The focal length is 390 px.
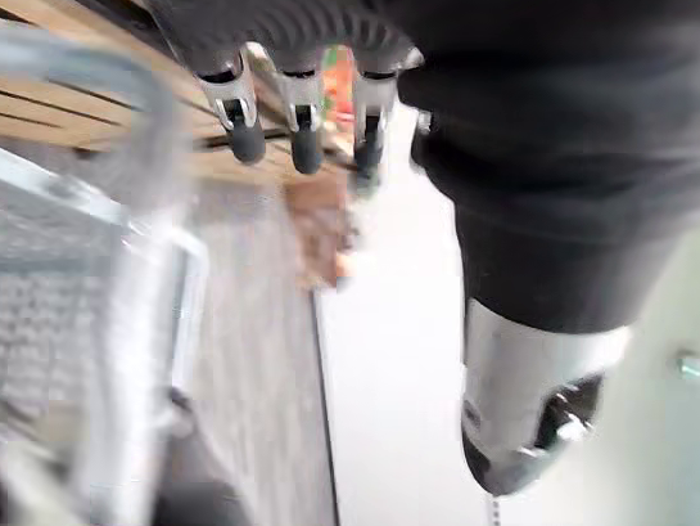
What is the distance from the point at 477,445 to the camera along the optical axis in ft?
0.363

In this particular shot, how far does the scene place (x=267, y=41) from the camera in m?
0.085

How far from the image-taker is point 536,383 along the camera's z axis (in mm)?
89

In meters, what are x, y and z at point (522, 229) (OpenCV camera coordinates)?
(0.030, -0.006, 0.068)

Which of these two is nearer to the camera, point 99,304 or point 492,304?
point 492,304

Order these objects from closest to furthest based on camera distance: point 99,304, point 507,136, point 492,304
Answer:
point 507,136 → point 492,304 → point 99,304

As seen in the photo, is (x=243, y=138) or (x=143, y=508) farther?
(x=243, y=138)

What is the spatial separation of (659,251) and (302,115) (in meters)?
0.136

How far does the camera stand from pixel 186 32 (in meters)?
0.088

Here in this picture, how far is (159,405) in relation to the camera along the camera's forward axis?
0.376 feet

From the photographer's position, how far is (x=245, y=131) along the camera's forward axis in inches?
6.13

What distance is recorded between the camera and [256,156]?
16.6cm

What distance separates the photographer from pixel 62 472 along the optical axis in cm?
10.1

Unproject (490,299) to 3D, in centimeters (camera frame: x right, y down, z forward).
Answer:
(3.0, 0.8, 8.4)

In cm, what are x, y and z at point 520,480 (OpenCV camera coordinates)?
(4.8, 6.1, 10.9)

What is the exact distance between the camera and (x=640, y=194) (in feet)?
0.195

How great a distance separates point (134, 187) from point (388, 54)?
0.117 m

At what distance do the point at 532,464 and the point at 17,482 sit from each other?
134mm

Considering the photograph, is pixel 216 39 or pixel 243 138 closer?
pixel 216 39

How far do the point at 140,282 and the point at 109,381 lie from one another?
40 millimetres

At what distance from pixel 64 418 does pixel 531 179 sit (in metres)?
0.136

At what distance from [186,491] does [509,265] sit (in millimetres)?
102

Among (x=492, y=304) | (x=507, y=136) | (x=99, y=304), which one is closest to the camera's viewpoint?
(x=507, y=136)
